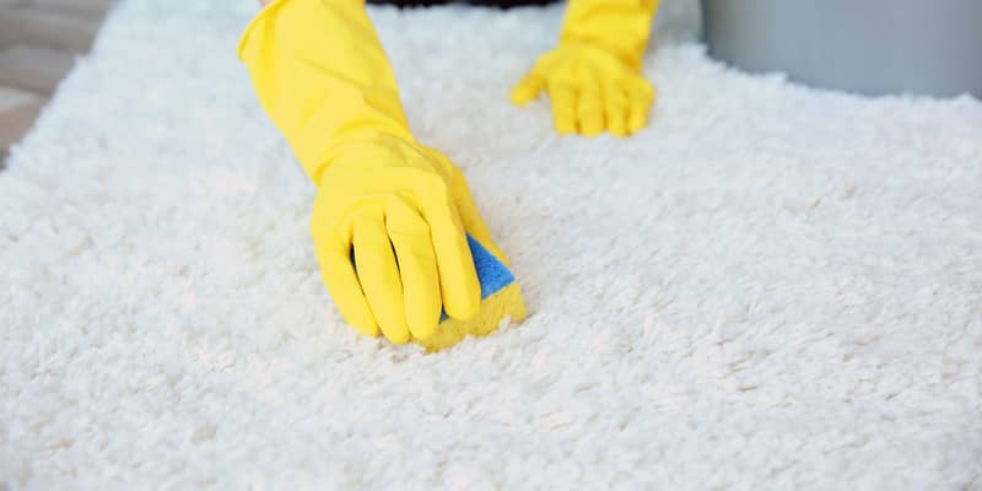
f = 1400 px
I need the width of the cleaning sponge at pixel column 491, row 302. (in m)

0.070 m

